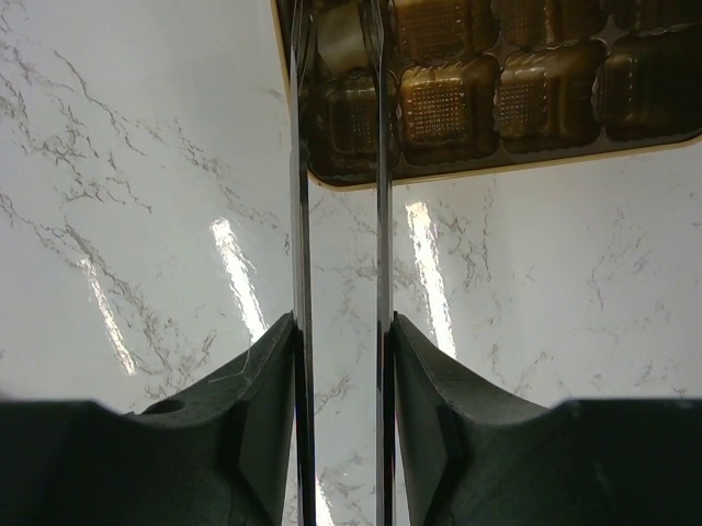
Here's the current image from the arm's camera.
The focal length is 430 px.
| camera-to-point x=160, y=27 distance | 228mm. |
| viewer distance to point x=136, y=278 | 270mm. |
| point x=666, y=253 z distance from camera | 249mm. |
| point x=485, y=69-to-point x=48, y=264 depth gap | 88mm. |
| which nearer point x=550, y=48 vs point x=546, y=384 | Point x=550, y=48. |
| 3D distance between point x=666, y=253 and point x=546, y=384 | 106mm. |
